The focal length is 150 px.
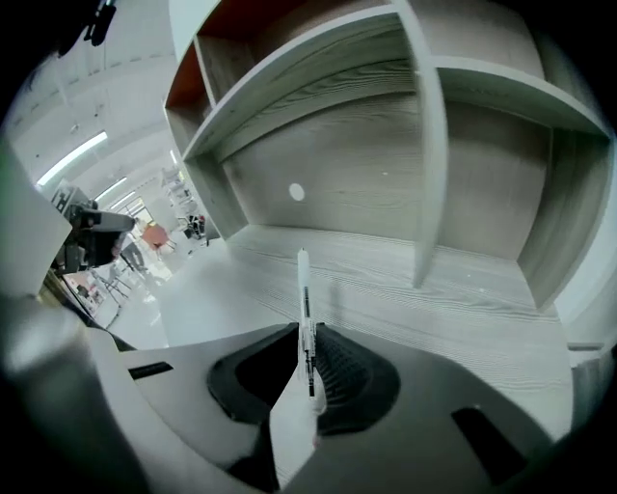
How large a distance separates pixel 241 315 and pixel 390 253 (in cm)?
30.7

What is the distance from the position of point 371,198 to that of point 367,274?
0.16 m

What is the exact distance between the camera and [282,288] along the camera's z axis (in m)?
0.27

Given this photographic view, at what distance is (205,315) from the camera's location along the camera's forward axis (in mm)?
247

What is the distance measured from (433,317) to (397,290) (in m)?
0.07

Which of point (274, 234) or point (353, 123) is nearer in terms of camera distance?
point (353, 123)

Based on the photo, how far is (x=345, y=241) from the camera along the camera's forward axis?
33.7 centimetres

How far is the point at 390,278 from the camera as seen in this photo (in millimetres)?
223

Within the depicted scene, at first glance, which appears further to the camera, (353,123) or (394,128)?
(353,123)

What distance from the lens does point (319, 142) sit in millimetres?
262

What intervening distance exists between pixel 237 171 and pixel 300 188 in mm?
266

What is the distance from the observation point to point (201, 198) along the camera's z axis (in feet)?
1.41

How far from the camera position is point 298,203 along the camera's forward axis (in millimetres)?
400

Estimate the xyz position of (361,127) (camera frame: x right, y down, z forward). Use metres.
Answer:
(0.091, -0.219, 0.206)

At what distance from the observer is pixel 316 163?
0.30 m

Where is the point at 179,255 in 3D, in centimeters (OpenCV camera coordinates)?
(-283.4, 10.4, 254.2)

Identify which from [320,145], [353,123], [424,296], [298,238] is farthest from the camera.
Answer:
[298,238]

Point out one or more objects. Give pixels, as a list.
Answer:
- white pen (305,299)
